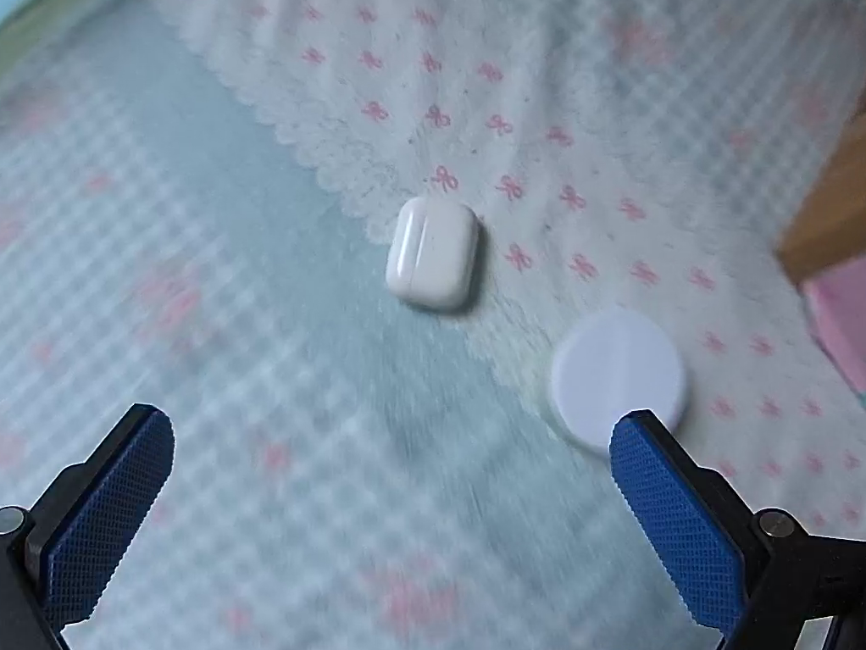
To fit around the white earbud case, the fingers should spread 47 mm.
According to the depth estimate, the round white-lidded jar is 223 mm from the camera.
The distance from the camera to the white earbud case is 265 mm.
